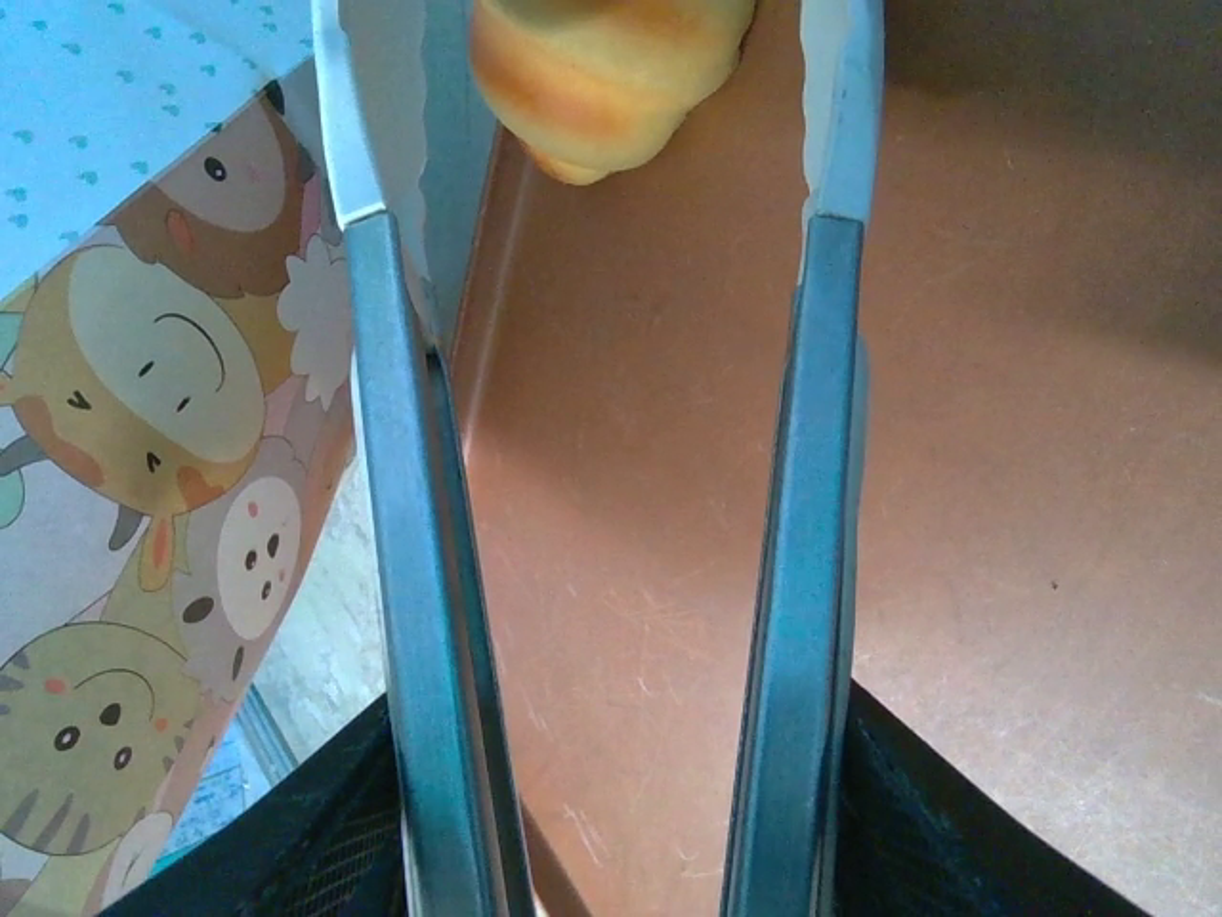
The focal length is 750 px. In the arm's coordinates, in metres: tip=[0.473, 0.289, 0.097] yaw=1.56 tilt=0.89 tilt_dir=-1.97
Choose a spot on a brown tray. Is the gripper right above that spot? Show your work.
Brown tray: at (995, 478)
Spot straight below the gripper: (932, 569)
Offset right in the picture ≈ 0.011 m
Offset up in the picture ≈ 0.020 m
Picture right, in the arm's axes = (cos(yaw), sin(yaw)) = (cos(1.56), sin(1.56)) = (0.011, 1.000)
Picture up, in the arm's axes = (-sin(yaw), cos(yaw)) = (-1.000, 0.011)
Move = offset right * picture right + offset up * picture up = 0.011 * (0.011, 1.000) + 0.020 * (-1.000, 0.011) = (-0.020, 0.011) m
New position = tip + move = (0.473, 0.289) + (-0.020, 0.011) = (0.453, 0.300) m
Distance to move = sqrt((-0.020)^2 + 0.011^2) = 0.023 m
Lined up (within 0.02 m)? 0.023 >= 0.02, so no
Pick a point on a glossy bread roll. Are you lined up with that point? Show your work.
Glossy bread roll: at (602, 77)
Spot straight below the gripper: (932, 569)
Offset right in the picture ≈ -0.057 m
Offset up in the picture ≈ 0.096 m
Picture right, in the arm's axes = (cos(yaw), sin(yaw)) = (cos(1.56), sin(1.56)) = (0.011, 1.000)
Picture up, in the arm's axes = (-sin(yaw), cos(yaw)) = (-1.000, 0.011)
Move = offset right * picture right + offset up * picture up = -0.057 * (0.011, 1.000) + 0.096 * (-1.000, 0.011) = (-0.097, -0.056) m
New position = tip + move = (0.473, 0.289) + (-0.097, -0.056) = (0.376, 0.233) m
Distance to move = sqrt((-0.097)^2 + (-0.056)^2) = 0.112 m
Lined up (within 0.02 m)? 0.112 >= 0.02, so no
